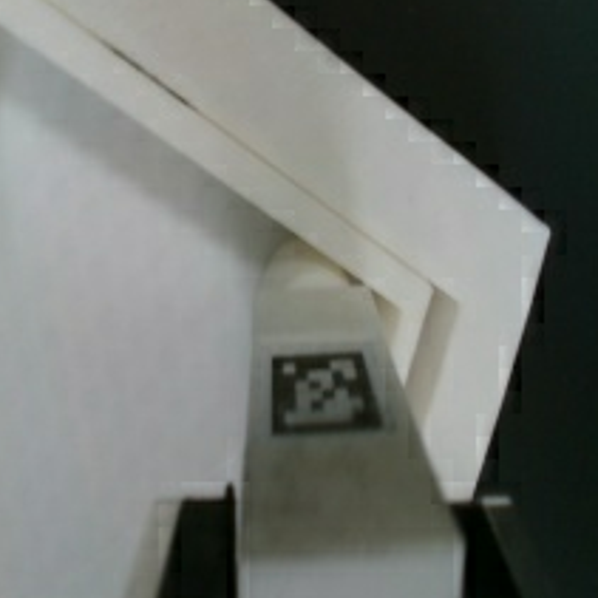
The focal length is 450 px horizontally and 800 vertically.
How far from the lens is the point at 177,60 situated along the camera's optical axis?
0.103m

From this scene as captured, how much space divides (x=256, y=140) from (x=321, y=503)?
0.194 ft

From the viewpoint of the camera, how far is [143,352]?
141mm

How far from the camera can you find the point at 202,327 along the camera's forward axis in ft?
0.461

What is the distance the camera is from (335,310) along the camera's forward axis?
102 mm

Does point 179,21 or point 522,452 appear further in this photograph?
point 522,452

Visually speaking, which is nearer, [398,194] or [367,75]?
[398,194]

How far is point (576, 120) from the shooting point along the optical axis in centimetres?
14.3

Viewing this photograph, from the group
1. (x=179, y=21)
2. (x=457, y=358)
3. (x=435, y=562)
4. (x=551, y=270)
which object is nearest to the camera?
(x=435, y=562)

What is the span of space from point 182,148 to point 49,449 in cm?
7.9

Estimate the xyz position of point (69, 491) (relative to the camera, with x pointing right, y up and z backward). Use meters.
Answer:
(-0.075, -0.035, -0.146)

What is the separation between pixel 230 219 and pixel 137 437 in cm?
5.1

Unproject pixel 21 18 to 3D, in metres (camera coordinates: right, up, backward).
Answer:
(-0.061, 0.035, -0.099)

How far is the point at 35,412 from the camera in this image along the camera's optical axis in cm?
14.1

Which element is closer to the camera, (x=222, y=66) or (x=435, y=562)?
(x=435, y=562)

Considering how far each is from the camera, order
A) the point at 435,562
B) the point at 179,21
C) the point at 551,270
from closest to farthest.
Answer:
the point at 435,562 → the point at 179,21 → the point at 551,270

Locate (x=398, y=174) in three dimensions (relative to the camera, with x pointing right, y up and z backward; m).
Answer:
(0.025, 0.018, -0.112)

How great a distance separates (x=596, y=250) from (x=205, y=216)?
0.130 metres

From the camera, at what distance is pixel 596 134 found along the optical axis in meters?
0.145

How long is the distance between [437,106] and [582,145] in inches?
1.94

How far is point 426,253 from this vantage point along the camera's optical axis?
11.7cm

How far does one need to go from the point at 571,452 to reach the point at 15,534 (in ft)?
0.631

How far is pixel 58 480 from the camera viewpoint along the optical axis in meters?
0.145
